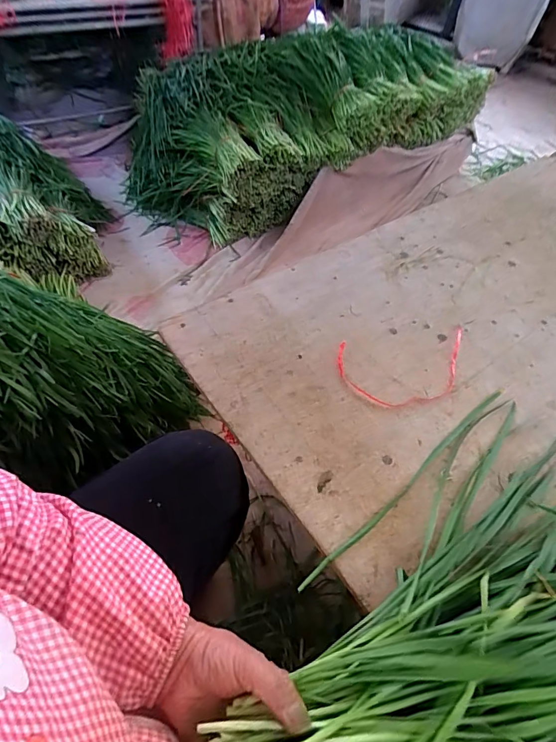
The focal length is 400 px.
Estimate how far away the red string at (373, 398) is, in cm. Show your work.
Edge pixels: (337, 371), (458, 357)
Physical size ≈ 15.9 cm
Size in pixels = √((458 - 337)² + (371 - 357)²) = 122 px
Distance from the camera = focal length × physical size / size in pixels = 400 × 15.9 / 122 = 52.1 cm
